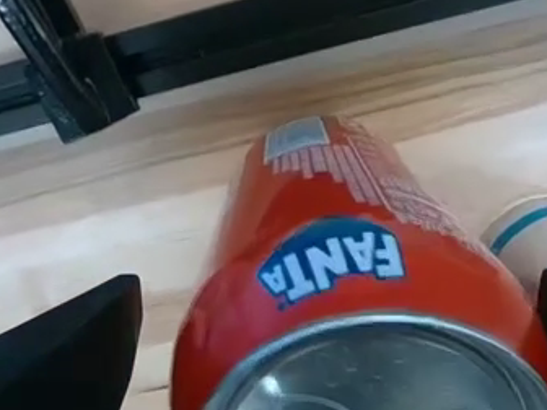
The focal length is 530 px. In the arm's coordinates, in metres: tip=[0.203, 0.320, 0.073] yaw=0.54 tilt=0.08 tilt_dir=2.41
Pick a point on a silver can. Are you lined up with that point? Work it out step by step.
Silver can: pixel (385, 405)
Where the gripper would land: (333, 301)
Offset right in the image: about 0.005 m
Offset up in the image: about 0.001 m
Image right, in the arm's axes = (cos(yaw), sin(yaw)) = (cos(0.54), sin(0.54)) = (0.858, 0.514)
Image up, in the arm's axes = (-sin(yaw), cos(yaw)) = (-0.514, 0.858)
Move = offset right * image right + offset up * image up = 0.005 * (0.858, 0.514) + 0.001 * (-0.514, 0.858) = (0.004, 0.003) m
Target = tip + move = (0.203, 0.320) + (0.004, 0.003) = (0.207, 0.323) m
Distance to move = sqrt(0.004^2 + 0.003^2) = 0.005 m
Lined up (within 0.02 m)? 0.005 < 0.02, so yes
